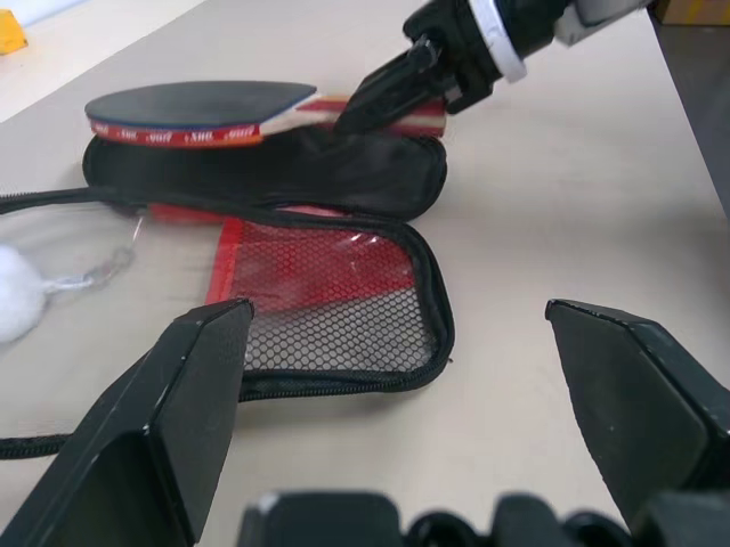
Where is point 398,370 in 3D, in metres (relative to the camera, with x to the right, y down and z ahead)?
(0.015, 0.045, 0.209)

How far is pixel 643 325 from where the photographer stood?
0.074 meters

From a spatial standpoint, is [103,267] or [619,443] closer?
[619,443]

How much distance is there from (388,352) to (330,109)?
171 mm

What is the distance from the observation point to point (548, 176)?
1.059 feet

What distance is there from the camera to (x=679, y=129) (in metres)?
0.357

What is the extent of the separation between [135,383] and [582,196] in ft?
1.014

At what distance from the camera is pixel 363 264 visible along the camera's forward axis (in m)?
0.258

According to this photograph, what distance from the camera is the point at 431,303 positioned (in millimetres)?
234

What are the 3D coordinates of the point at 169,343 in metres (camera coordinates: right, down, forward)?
(-0.031, 0.011, 0.071)

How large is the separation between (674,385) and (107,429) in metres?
0.077

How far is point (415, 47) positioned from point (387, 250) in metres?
0.116

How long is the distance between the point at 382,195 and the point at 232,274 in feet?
0.379

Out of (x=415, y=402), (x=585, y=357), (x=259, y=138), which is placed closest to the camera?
(x=585, y=357)

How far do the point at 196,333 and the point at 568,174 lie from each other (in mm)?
313

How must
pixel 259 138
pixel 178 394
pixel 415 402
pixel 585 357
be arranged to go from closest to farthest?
pixel 178 394
pixel 585 357
pixel 415 402
pixel 259 138

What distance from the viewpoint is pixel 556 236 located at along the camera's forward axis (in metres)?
0.281

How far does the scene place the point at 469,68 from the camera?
0.260 m

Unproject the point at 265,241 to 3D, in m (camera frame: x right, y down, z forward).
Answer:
(-0.059, -0.019, 0.267)

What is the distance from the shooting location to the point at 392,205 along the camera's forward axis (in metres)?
0.299

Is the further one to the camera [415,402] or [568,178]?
[568,178]

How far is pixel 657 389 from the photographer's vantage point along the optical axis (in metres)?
0.066
